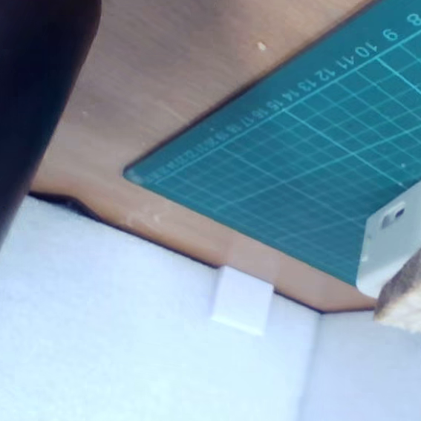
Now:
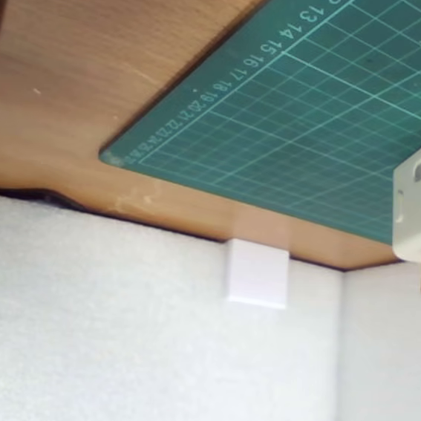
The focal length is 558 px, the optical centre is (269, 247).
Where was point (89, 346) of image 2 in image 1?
[82, 339]
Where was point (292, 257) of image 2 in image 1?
[276, 291]
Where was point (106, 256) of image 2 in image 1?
[110, 262]
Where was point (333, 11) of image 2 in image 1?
[322, 85]
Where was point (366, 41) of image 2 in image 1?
[347, 111]
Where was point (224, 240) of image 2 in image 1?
[217, 266]
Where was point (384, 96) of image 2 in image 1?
[360, 154]
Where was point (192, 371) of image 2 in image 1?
[169, 378]
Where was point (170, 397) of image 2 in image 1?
[146, 398]
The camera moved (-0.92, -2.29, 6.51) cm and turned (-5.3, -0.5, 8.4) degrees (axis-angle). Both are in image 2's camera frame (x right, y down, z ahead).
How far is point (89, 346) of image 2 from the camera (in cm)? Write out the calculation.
Match in image 1: (82, 339)
Lens distortion: small
With the camera's turn undone = (82, 339) rotated by (5.3, 0.5, -8.4) degrees = (101, 312)
Parallax in y = 312 - 346 = -34 px
Pixels from centre = 312 - 247 = 65 px
Depth = (focal length * move down - pixels from centre * move ahead) / parallax = (558 * (-2.29) - 65 * 6.51) / (-34) = (-1277.82 - 423.15) / (-34) = -1700.97 / (-34) = 50.0 cm
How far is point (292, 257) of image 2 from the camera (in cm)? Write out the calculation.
Match in image 1: (276, 291)
Lens distortion: small
With the camera's turn undone = (276, 291) rotated by (5.3, 0.5, -8.4) degrees = (283, 238)
Parallax in y = 238 - 257 = -19 px
Pixels from centre = 238 - 247 = -9 px
Depth = (focal length * move down - pixels from centre * move ahead) / parallax = (558 * (-2.29) - (-9) * 6.51) / (-19) = (-1277.82 - (-58.59)) / (-19) = -1219.23 / (-19) = 64.2 cm
